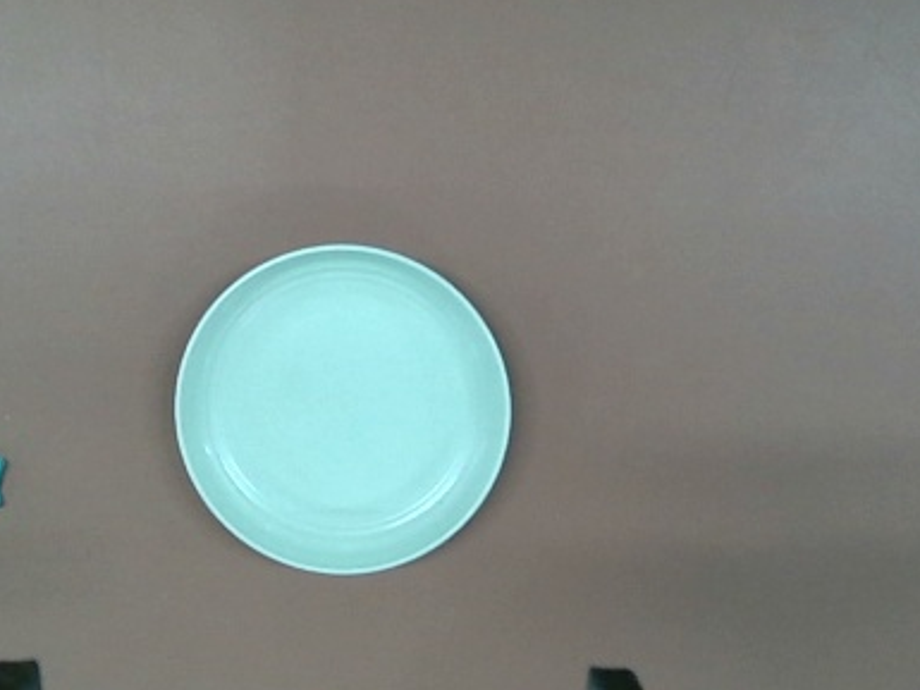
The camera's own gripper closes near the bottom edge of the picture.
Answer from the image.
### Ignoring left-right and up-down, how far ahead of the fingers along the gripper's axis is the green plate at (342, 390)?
40.6 centimetres

